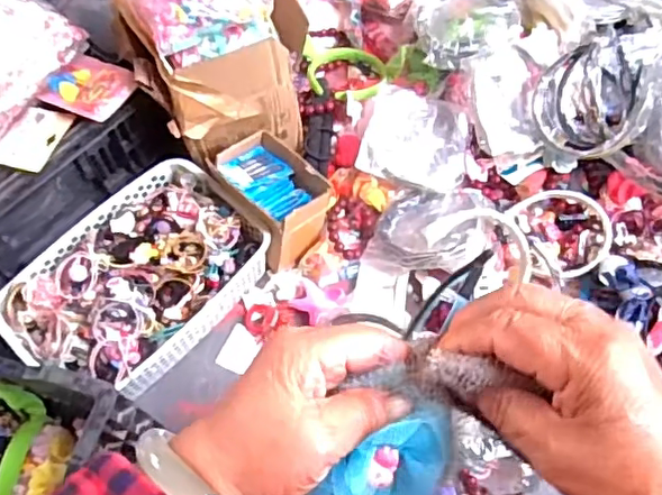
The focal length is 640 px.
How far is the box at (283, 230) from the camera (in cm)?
84.6
